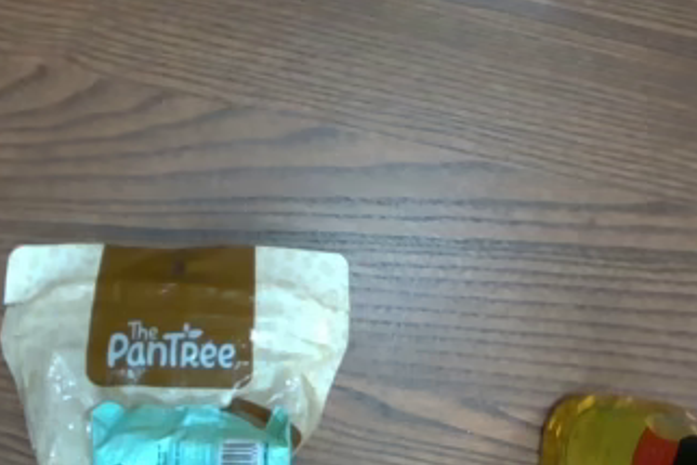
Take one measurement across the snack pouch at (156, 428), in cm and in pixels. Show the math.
Real span ~ 11.9 cm
Opposite edges: (29, 428), (314, 428)
Apparent span = 314 - 29 = 285 px
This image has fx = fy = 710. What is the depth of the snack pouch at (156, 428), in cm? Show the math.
Distance from the camera = focal length * real span / apparent span = 710 * 11.9 / 285 = 29.6 cm
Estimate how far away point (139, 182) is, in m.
0.343
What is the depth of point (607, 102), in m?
0.372
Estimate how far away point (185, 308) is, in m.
0.303
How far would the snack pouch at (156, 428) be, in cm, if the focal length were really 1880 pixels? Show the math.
Distance from the camera = focal length * real span / apparent span = 1880 * 11.9 / 285 = 78.5 cm
